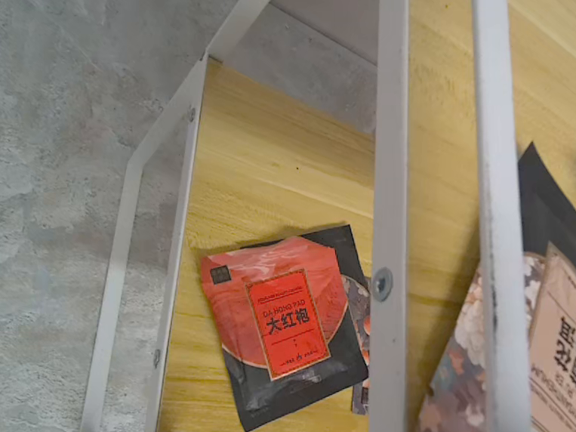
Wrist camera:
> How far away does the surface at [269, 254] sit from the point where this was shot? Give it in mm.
282 mm
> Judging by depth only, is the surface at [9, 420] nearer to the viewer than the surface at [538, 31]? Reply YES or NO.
NO
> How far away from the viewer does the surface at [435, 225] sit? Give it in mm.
117 mm
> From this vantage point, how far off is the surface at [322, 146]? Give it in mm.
331 mm
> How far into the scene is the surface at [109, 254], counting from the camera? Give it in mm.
413 mm
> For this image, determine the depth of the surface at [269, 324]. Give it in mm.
271 mm
